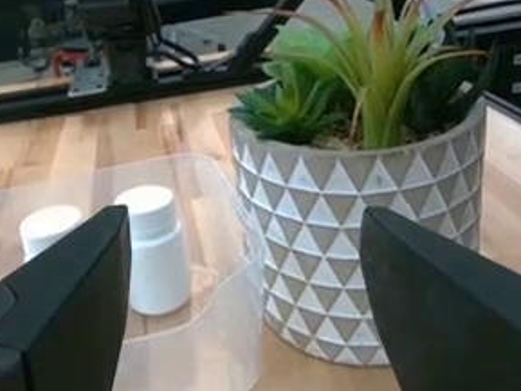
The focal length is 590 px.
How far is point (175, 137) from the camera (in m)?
0.655
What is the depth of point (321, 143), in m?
0.295
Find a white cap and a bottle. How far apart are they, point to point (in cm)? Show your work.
White cap: at (146, 199), depth ≈ 35.8 cm
Bottle: at (163, 278), depth ≈ 36.6 cm
Difference across the image ≈ 5.2 cm
Depth difference = 36.6 - 35.8 = 0.8 cm
Distance = √(difference across the image² + depth difference²) = √(5.2² + 0.8²) = 5.3 cm
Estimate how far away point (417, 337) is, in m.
0.084
